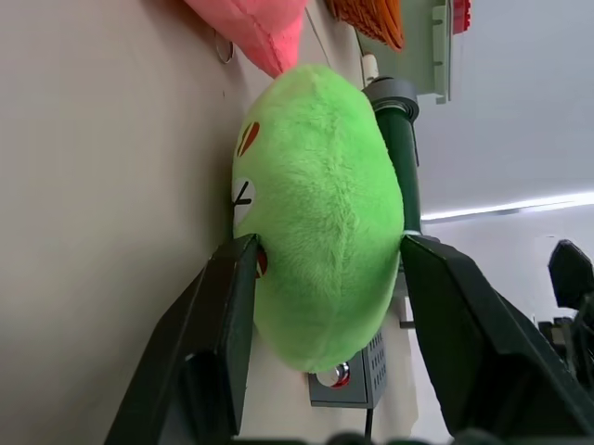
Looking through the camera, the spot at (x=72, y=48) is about 0.08 metres away.
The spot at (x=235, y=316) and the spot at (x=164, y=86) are 0.08 metres apart.
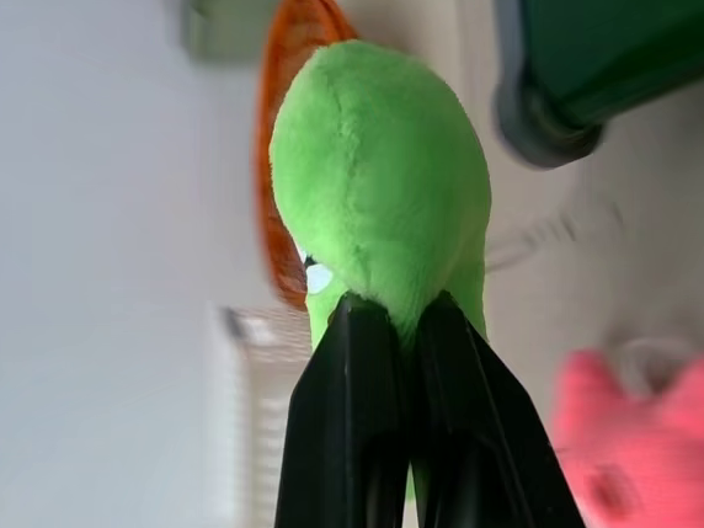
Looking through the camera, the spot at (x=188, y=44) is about 0.56 metres away.
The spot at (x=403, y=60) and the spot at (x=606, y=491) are 0.15 metres apart.
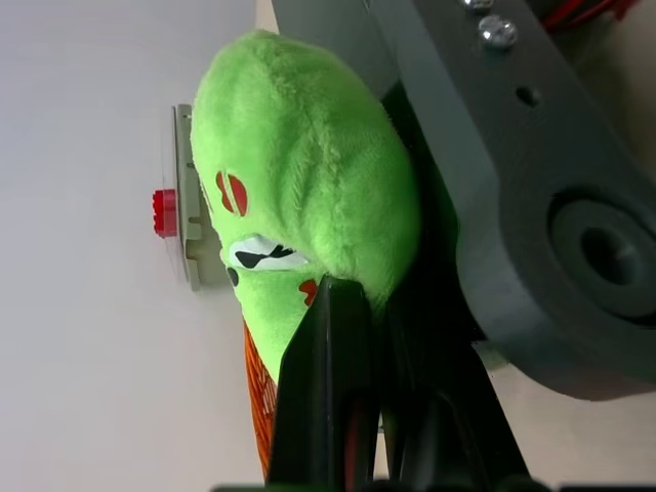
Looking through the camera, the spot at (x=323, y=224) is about 0.08 metres away.
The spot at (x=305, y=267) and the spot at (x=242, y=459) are 0.54 metres apart.
